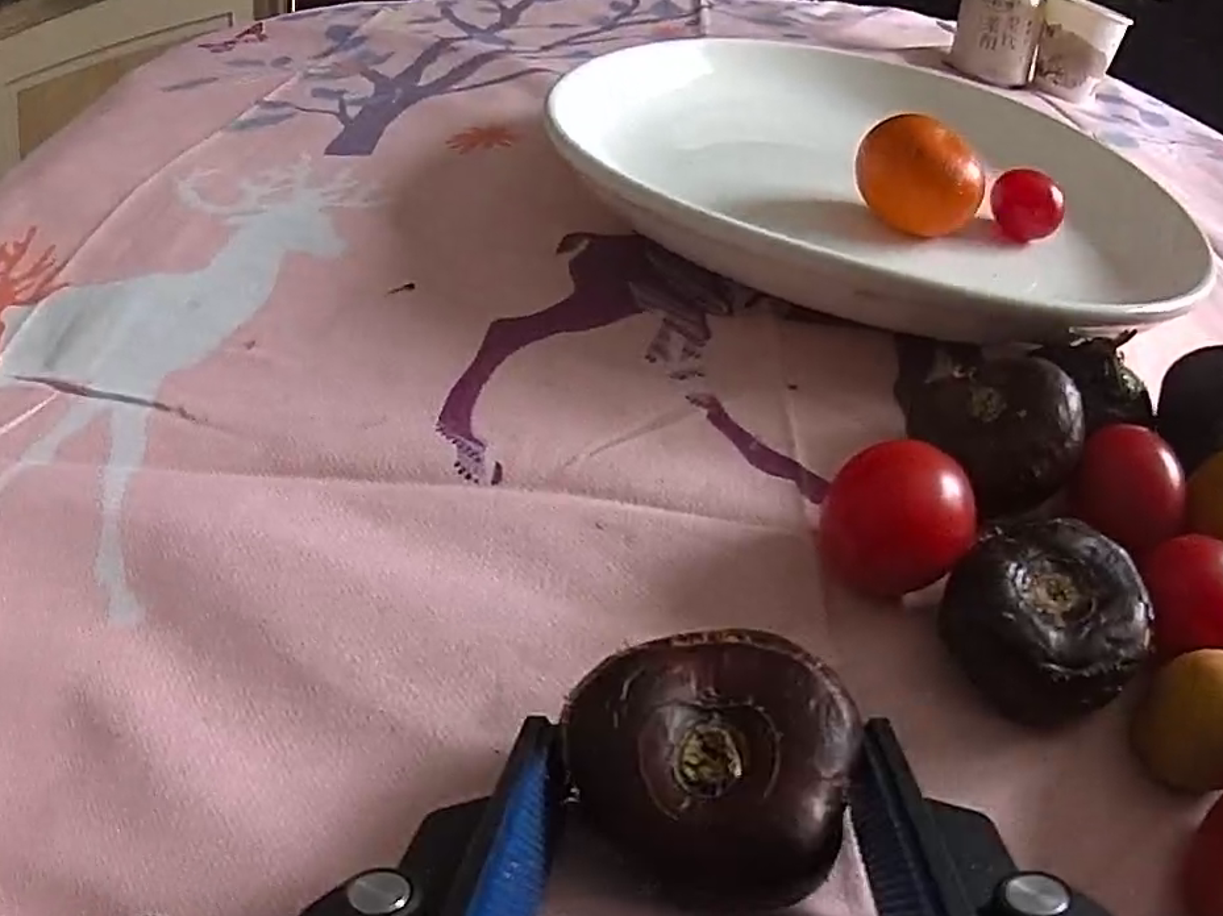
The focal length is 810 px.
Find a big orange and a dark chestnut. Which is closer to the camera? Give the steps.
Big orange: at (916, 171), depth ~ 24.4 cm
Dark chestnut: at (704, 748), depth ~ 10.9 cm
Compare the depths: 10.9 < 24.4
Answer: dark chestnut
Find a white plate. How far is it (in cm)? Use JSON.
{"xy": [719, 148], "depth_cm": 30.7}
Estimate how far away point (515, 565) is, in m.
0.157
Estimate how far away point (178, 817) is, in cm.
10.9
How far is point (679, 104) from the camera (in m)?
0.314
